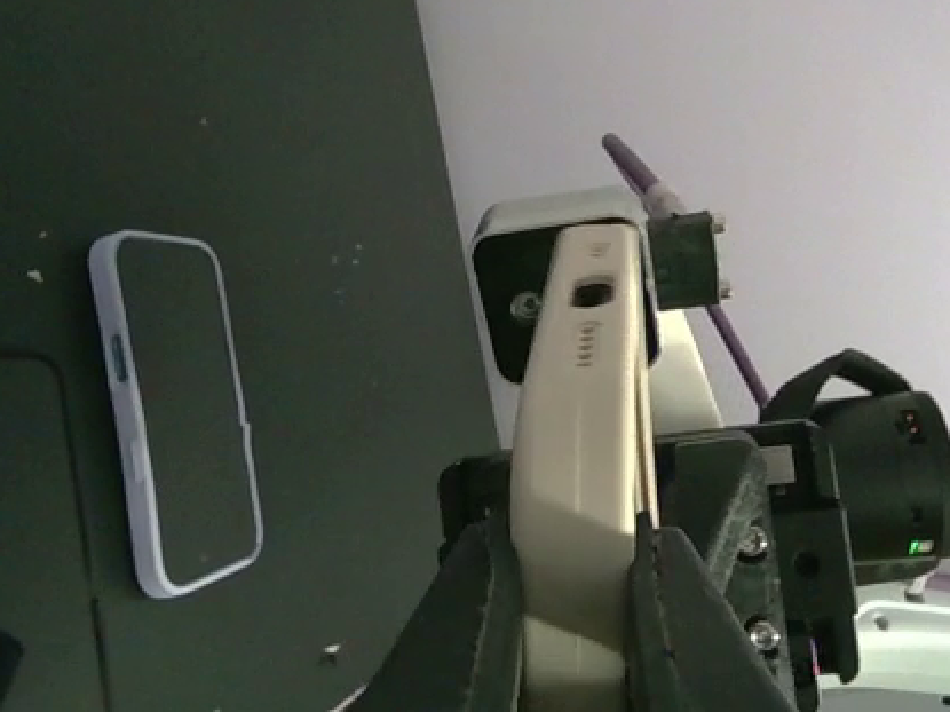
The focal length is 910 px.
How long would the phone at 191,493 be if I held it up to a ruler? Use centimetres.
15.0 centimetres

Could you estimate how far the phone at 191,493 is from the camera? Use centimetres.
37.6 centimetres

